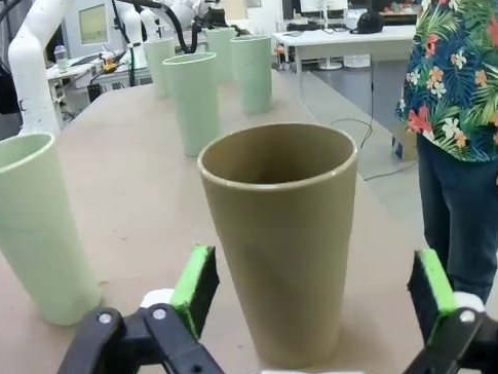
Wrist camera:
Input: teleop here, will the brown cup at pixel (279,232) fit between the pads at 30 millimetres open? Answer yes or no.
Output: No
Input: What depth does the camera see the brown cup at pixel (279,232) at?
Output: 0.174 metres
